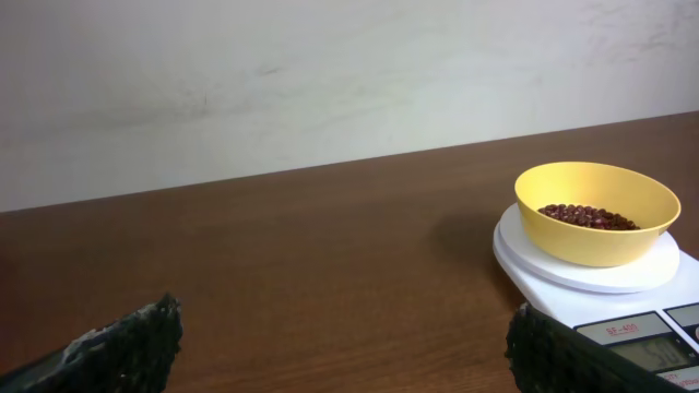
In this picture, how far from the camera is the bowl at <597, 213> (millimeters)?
It's roughly 339 millimeters from the lens.
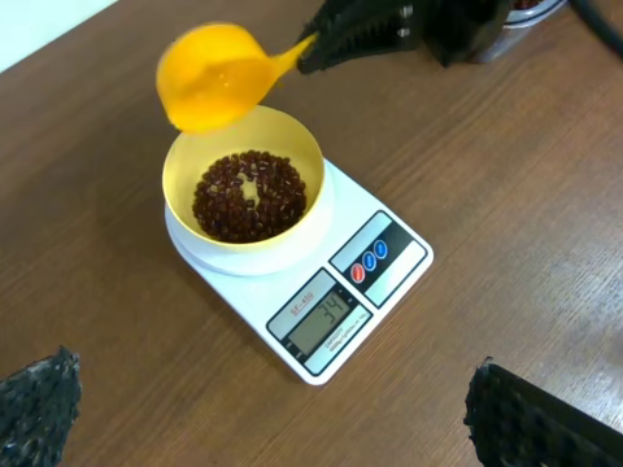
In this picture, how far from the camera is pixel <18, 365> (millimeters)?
It's roughly 322 millimeters from the lens.
